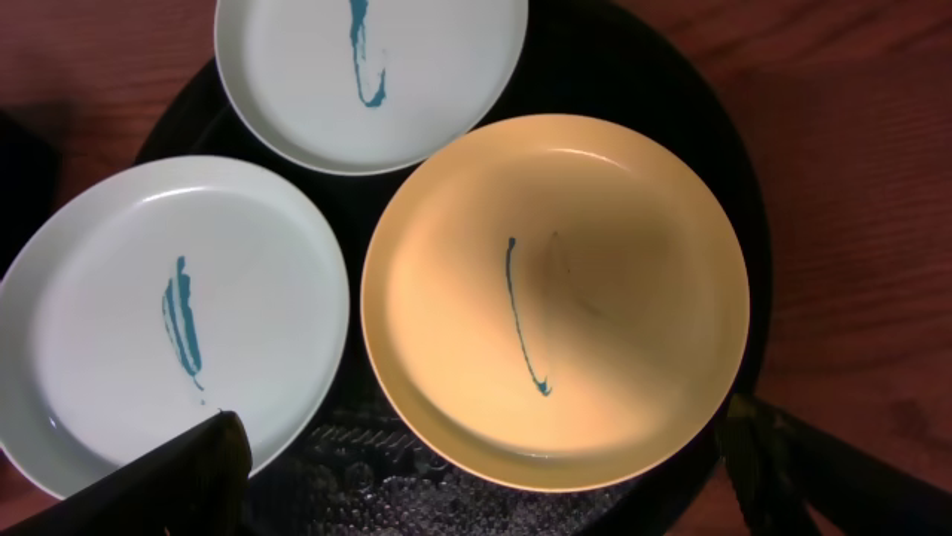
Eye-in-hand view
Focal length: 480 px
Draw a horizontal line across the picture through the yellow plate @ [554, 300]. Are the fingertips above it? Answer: No.
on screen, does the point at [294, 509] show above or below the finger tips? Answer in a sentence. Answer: The point at [294, 509] appears below the finger tips in the shot.
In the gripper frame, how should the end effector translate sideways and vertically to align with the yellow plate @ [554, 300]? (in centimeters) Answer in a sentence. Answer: Go 4.1 cm right and 4.7 cm down.
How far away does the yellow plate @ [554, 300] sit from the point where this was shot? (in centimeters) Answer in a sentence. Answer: I'd estimate 24.6 cm.
